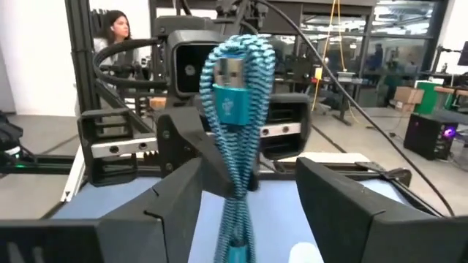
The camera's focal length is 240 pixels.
From the viewpoint of this photo, the metal connector near <229, 65> is 95 millimeters away.
To aim the arm at the metal connector near <229, 65>, jog it 12 millimeters to the left and 47 millimeters up.
